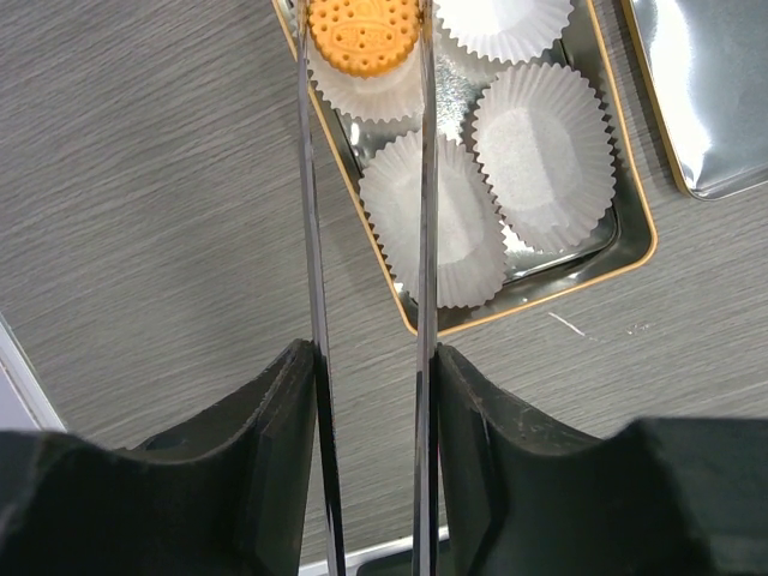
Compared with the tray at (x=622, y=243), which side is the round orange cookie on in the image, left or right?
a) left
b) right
a)
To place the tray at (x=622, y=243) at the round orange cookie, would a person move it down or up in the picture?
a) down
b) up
b)
